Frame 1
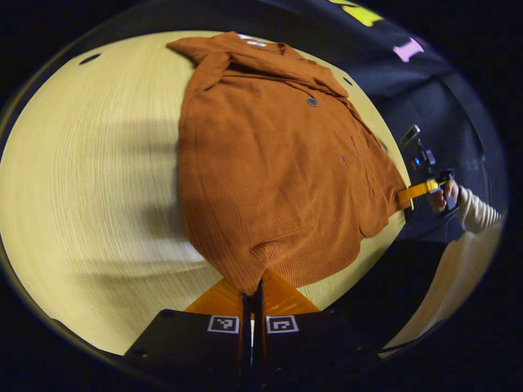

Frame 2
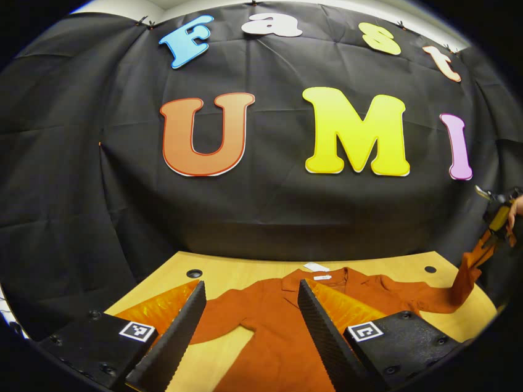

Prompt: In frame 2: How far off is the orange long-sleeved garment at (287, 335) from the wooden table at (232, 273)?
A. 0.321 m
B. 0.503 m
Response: A

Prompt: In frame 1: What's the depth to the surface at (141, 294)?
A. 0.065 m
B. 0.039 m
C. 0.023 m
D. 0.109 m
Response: D

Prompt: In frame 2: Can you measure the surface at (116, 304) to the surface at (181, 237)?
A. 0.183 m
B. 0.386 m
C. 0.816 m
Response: B

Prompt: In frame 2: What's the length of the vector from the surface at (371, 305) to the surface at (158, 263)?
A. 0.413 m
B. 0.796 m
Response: B

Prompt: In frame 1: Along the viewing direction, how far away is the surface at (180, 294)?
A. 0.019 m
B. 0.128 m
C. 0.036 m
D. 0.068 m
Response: B

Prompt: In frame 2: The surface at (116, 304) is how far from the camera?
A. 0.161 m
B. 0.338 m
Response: B

